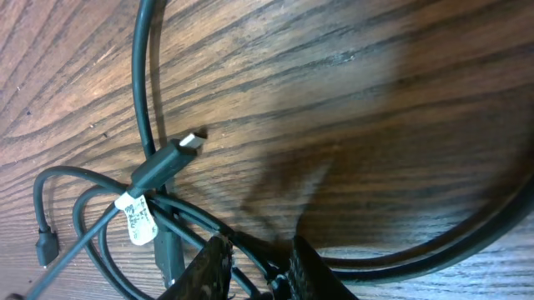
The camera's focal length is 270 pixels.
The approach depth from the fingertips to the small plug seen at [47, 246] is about 6.7cm.
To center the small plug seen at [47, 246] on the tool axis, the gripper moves 15.0cm left and 6.6cm down.
